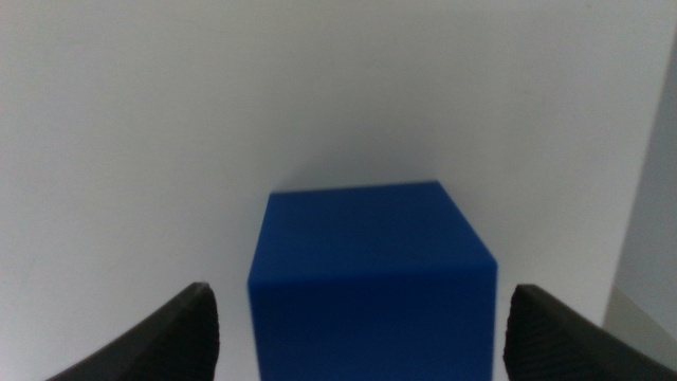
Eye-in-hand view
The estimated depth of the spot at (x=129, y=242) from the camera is 15.8 cm.
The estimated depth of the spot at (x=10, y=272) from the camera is 16.2 cm.
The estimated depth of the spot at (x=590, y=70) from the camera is 14.5 cm.
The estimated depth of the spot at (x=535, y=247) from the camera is 16.3 cm.
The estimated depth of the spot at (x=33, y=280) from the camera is 16.3 cm.
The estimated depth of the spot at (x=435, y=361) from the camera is 11.5 cm.
